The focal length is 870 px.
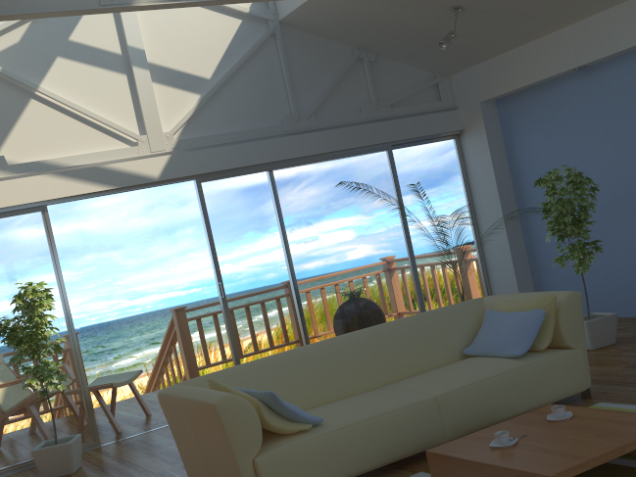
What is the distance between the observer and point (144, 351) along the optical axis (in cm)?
1367

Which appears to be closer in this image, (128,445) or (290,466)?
(290,466)

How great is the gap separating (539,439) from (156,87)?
4.76m

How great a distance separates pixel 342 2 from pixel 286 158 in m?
1.41

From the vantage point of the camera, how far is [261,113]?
783 centimetres

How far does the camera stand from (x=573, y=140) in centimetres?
789

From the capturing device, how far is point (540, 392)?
4937 millimetres

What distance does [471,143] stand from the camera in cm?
875

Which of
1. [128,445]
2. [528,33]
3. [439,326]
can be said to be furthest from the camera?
[528,33]

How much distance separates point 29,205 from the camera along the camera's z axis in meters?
6.70

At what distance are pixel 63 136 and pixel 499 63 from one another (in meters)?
4.02

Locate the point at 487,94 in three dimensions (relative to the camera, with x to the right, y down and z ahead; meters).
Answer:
(1.61, -1.37, 8.43)

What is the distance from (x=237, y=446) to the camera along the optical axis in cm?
407

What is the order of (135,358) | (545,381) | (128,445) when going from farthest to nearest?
(135,358), (128,445), (545,381)

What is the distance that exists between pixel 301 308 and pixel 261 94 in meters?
1.95

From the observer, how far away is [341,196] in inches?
320

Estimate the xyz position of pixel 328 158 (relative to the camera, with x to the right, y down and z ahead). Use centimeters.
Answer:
(10, -74, 807)

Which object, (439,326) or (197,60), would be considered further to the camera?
(197,60)

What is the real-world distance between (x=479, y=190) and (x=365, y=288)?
1630 mm

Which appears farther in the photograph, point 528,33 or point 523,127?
point 523,127

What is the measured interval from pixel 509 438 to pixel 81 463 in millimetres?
3616

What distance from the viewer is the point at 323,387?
500 cm

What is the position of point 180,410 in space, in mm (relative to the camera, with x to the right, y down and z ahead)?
(-714, 898, 4468)
